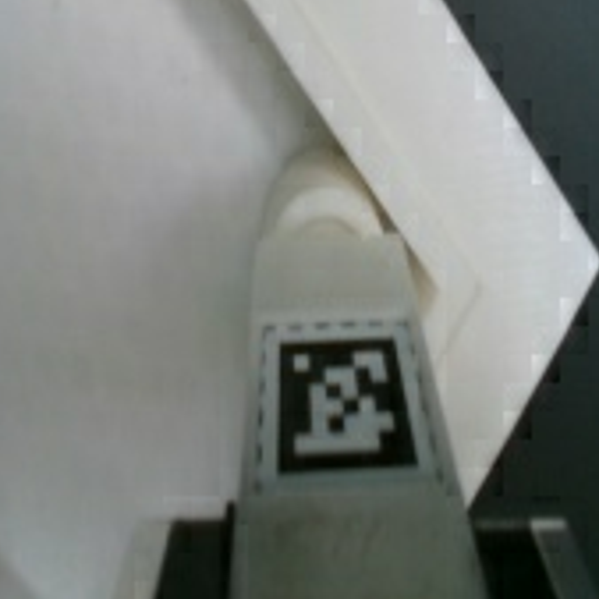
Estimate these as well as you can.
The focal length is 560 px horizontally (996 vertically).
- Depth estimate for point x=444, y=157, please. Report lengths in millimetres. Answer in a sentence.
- In camera coordinates, point x=444, y=157 has a depth of 123 millimetres.
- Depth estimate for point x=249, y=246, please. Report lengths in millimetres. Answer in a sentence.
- In camera coordinates, point x=249, y=246 has a depth of 154 millimetres.
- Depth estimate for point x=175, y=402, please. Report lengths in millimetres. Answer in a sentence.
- In camera coordinates, point x=175, y=402 has a depth of 163 millimetres.
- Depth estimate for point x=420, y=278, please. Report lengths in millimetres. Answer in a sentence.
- In camera coordinates, point x=420, y=278 has a depth of 129 millimetres.
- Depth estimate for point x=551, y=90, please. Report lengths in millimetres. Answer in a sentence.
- In camera coordinates, point x=551, y=90 has a depth of 148 millimetres.
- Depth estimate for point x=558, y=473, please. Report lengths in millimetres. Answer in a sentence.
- In camera coordinates, point x=558, y=473 has a depth of 170 millimetres.
